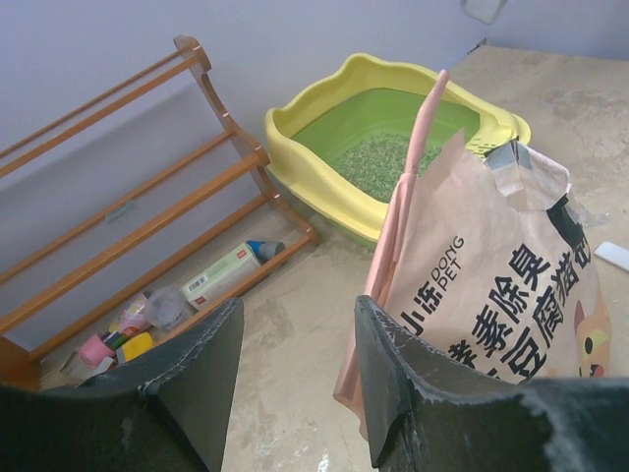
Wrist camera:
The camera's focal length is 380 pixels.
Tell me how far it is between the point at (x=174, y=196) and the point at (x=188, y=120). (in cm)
12.8
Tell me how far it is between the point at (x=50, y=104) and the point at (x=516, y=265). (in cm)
60.2
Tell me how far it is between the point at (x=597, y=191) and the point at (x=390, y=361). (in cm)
53.9
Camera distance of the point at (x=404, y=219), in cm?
18.8
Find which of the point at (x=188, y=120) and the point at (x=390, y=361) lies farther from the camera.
point at (x=188, y=120)
